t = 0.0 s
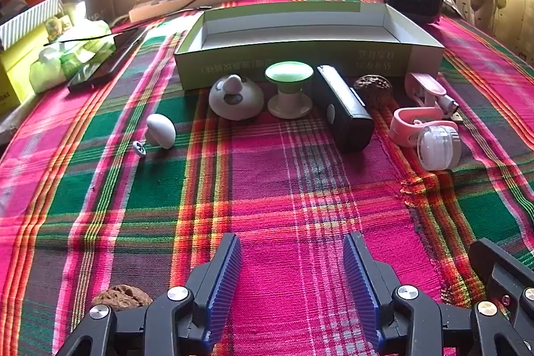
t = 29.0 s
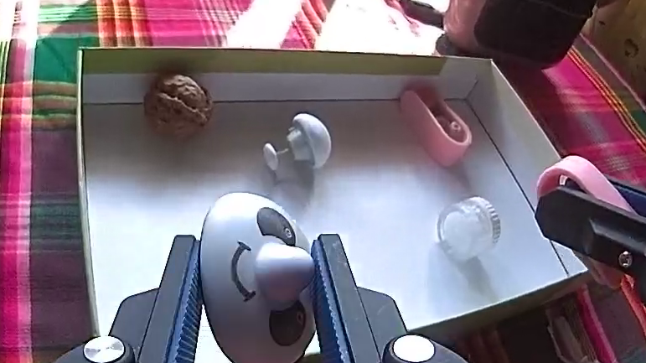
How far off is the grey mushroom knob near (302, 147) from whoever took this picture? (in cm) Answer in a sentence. In camera coordinates, the grey mushroom knob near (302, 147) has a depth of 23.4 cm.
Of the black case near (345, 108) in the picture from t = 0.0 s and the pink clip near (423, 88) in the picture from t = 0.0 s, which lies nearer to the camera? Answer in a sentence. Checking the black case near (345, 108) in the picture from t = 0.0 s against the pink clip near (423, 88) in the picture from t = 0.0 s, the one with less depth is the black case.
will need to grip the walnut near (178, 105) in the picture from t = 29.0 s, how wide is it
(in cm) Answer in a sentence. The breadth of the walnut near (178, 105) in the picture from t = 29.0 s is about 3.1 cm.
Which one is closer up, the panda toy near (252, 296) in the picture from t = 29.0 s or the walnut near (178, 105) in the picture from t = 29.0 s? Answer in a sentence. Of the panda toy near (252, 296) in the picture from t = 29.0 s and the walnut near (178, 105) in the picture from t = 29.0 s, the lower depth value goes to the panda toy.
